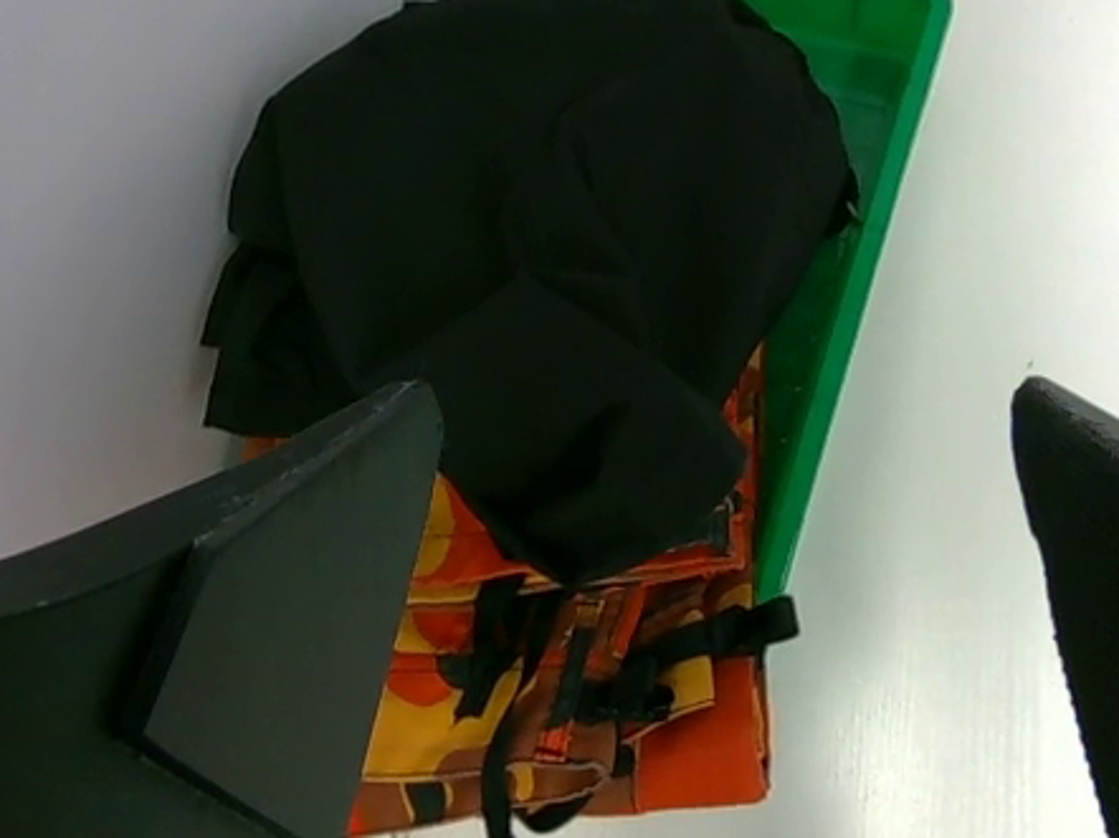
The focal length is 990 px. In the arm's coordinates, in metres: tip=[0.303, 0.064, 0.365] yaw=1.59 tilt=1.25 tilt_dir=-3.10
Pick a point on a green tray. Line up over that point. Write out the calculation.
Green tray: pixel (867, 24)
Where the gripper would land: (773, 572)
Offset right in the picture ≈ 0.056 m
Offset up in the picture ≈ 0.285 m
Picture right, in the arm's axes = (cos(yaw), sin(yaw)) = (cos(1.59), sin(1.59)) = (-0.019, 1.000)
Picture up, in the arm's axes = (-sin(yaw), cos(yaw)) = (-1.000, -0.019)
Move = offset right * picture right + offset up * picture up = 0.056 * (-0.019, 1.000) + 0.285 * (-1.000, -0.019) = (-0.286, 0.051) m
Goal = tip + move = (0.303, 0.064) + (-0.286, 0.051) = (0.017, 0.115) m
Distance to move = sqrt((-0.286)^2 + 0.051^2) = 0.291 m
Lined up already (within 0.02 m)? 0.291 >= 0.02, so no
